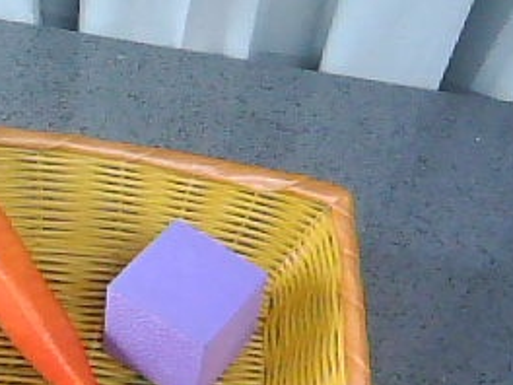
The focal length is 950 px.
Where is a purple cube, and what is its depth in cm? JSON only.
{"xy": [187, 298], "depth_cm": 47.8}
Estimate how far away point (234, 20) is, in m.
0.698
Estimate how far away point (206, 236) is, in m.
0.505
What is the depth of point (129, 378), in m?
0.512
